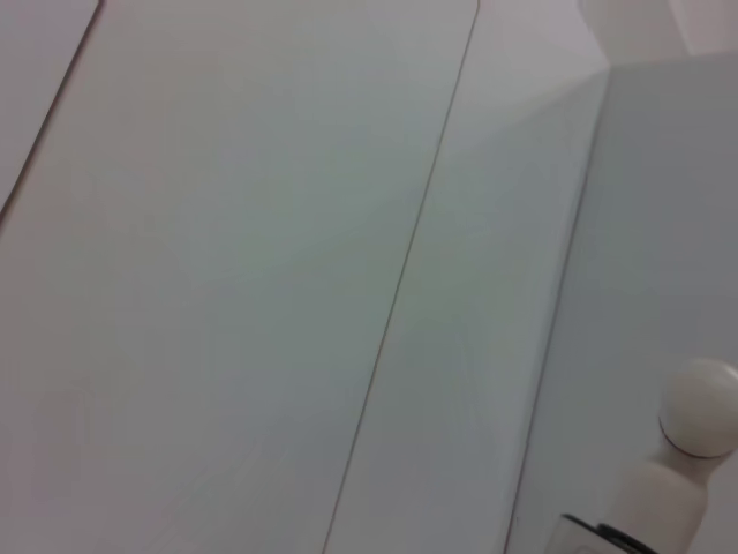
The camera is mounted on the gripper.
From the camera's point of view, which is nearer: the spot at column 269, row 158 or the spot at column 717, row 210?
Should be the spot at column 269, row 158.
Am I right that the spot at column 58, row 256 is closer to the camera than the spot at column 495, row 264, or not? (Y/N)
Y
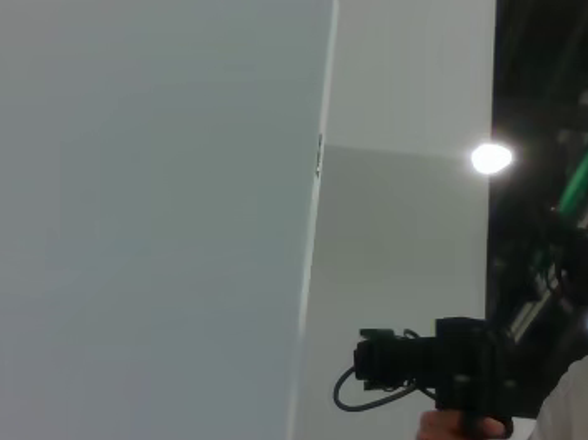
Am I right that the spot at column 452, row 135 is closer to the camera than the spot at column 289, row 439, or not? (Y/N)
N
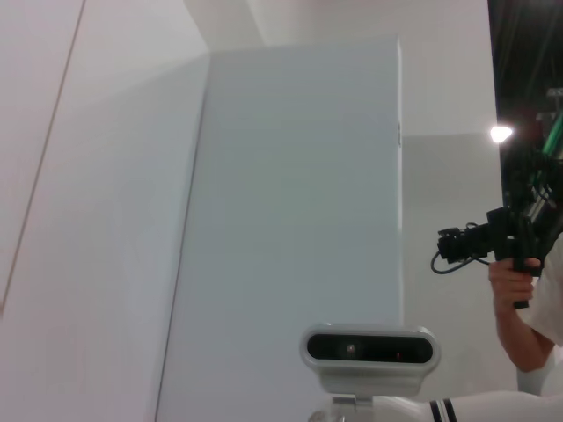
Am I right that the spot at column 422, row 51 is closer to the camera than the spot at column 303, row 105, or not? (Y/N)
N
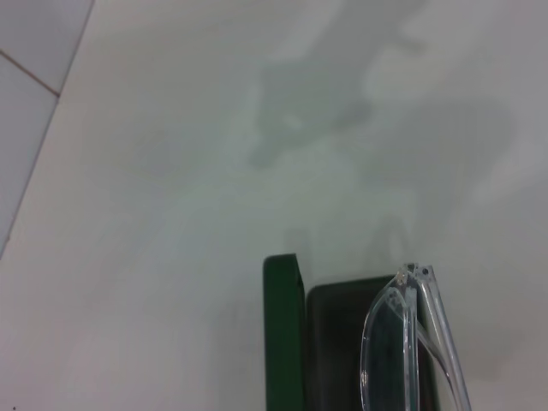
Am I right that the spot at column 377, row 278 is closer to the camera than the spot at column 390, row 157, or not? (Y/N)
Y
